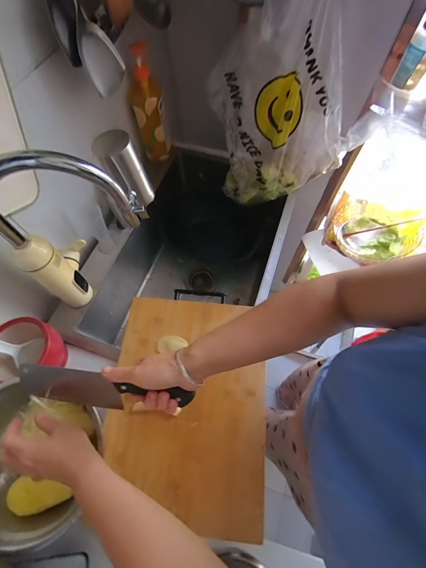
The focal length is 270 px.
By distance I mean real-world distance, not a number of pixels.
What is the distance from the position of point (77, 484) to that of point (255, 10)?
0.884m

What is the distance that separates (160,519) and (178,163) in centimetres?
87.0

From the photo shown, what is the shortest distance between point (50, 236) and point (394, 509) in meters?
0.688

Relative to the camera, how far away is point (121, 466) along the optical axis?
0.470 metres

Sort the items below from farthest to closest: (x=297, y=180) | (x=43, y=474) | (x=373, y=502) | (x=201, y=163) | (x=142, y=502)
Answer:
(x=201, y=163) → (x=297, y=180) → (x=43, y=474) → (x=142, y=502) → (x=373, y=502)

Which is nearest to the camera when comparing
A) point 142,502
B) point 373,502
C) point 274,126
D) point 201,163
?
point 373,502

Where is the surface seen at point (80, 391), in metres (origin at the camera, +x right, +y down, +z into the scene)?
(-0.206, 0.168, 0.417)

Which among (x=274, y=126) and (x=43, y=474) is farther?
(x=274, y=126)

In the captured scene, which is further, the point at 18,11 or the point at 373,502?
the point at 18,11

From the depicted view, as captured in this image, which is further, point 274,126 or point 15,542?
point 274,126

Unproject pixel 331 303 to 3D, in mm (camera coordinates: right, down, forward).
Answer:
(148, 24, 333)

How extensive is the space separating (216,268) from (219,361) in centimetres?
72.4

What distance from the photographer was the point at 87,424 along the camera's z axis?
48.9 centimetres

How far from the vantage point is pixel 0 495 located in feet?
1.457

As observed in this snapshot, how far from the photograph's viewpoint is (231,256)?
40.80 inches

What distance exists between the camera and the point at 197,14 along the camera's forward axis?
0.581m

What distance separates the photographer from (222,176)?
854 mm

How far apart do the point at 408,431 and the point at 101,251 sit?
67.2 cm

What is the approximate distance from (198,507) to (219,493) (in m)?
0.040

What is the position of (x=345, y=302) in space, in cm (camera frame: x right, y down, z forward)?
(16.1, 2.2, 32.7)

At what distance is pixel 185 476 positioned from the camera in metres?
0.463

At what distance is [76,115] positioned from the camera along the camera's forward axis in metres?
0.576

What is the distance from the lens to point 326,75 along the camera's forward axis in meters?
0.515
